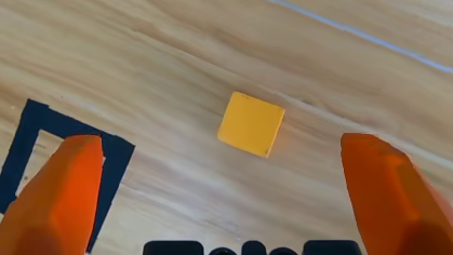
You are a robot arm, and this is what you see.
> Tell me the width of the yellow cube in the real world. Tell me briefly.
It's about 4.1 centimetres across.
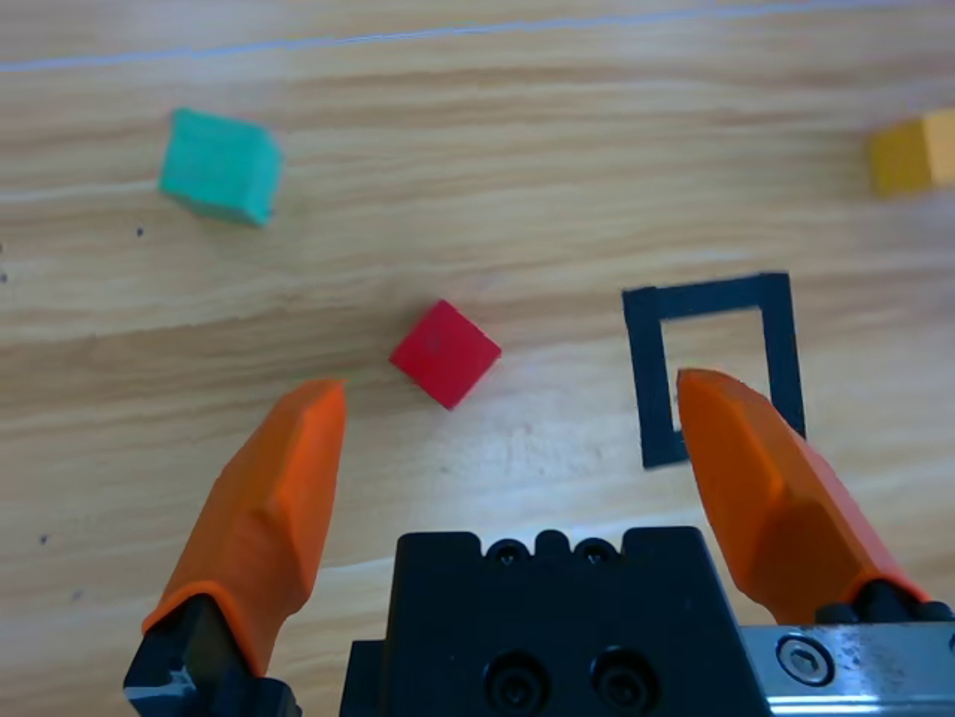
> Tell me the width of the red cube at (443, 351) in the real world. Tell me briefly.
It's about 4.0 centimetres across.
